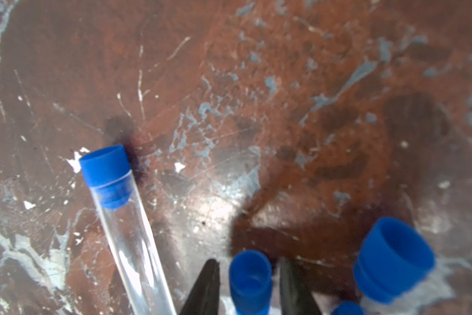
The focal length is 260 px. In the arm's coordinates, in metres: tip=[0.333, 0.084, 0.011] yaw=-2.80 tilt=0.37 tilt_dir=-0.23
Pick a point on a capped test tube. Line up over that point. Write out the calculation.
Capped test tube: pixel (132, 249)
Going straight down, the gripper lands at: (249, 270)
Gap right in the image: about -0.052 m
Gap up in the image: about -0.005 m, ignoring height (the point only appears above the landing spot because of the viewpoint)
Image right, in the arm's axes = (cos(yaw), sin(yaw)) = (cos(-2.80), sin(-2.80)) = (-0.942, -0.335)
Image up, in the arm's axes = (-sin(yaw), cos(yaw)) = (0.335, -0.942)
Move = gap right * image right + gap up * image up = -0.052 * (-0.942, -0.335) + (-0.005) * (0.335, -0.942) = (0.047, 0.022) m
Target = tip + move = (0.333, 0.084) + (0.047, 0.022) = (0.380, 0.106) m
Length of the move = sqrt(0.047^2 + 0.022^2) = 0.052 m
Already lined up (within 0.02 m)? 0.052 >= 0.02, so no
